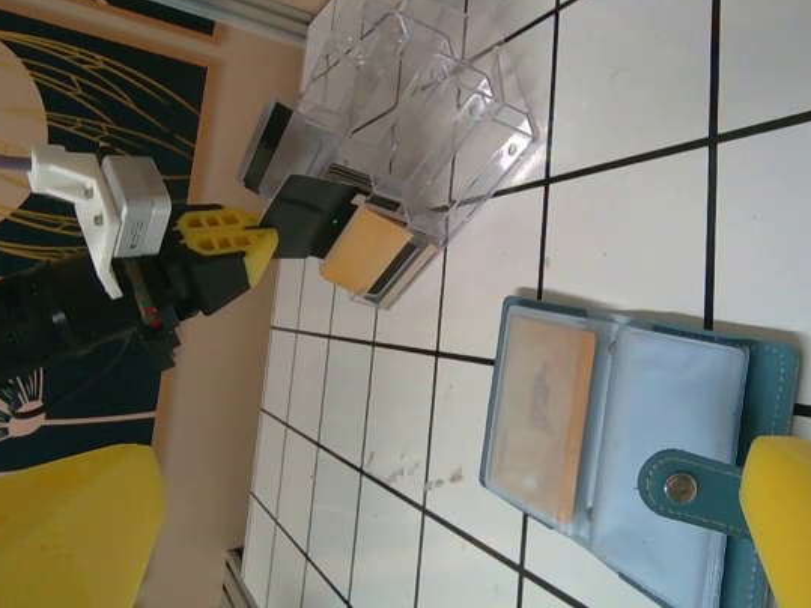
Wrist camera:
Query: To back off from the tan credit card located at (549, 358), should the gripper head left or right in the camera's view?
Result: left
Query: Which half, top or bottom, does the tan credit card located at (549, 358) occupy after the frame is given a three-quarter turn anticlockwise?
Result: bottom
